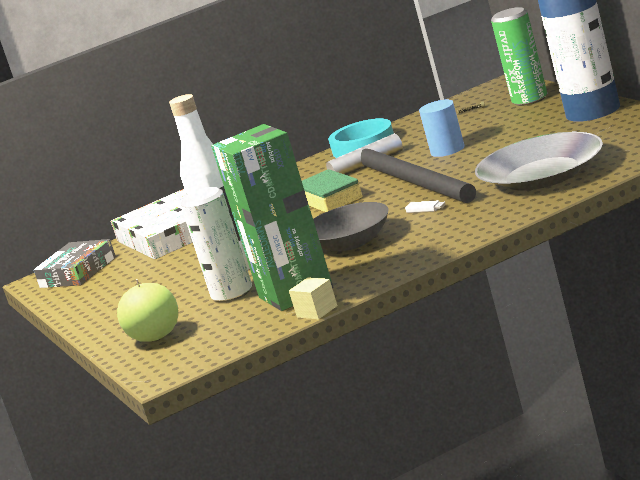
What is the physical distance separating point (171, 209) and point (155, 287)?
0.375 metres

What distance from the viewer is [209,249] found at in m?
2.103

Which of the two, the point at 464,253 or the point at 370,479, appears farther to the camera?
the point at 370,479

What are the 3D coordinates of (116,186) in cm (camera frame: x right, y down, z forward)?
(-32.4, -8.5, 279.1)

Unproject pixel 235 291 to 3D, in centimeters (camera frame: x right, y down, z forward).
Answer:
(-10.2, 6.2, 212.2)

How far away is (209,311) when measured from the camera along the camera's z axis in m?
2.118

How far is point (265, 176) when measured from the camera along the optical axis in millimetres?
2008

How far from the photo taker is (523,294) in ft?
12.213

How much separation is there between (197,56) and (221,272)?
2.538 ft

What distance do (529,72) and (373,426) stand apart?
840mm

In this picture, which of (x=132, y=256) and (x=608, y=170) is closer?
(x=608, y=170)

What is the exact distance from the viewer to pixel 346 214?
2242 mm

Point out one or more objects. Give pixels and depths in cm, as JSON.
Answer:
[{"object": "hammer", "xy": [401, 169], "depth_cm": 234.7}, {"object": "plug", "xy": [424, 206], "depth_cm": 222.6}]

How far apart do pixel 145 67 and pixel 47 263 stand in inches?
20.17

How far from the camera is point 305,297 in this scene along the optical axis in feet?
6.554

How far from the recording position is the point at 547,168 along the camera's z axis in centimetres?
224.3

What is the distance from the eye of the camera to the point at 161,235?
2.348m

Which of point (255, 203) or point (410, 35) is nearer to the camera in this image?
point (255, 203)
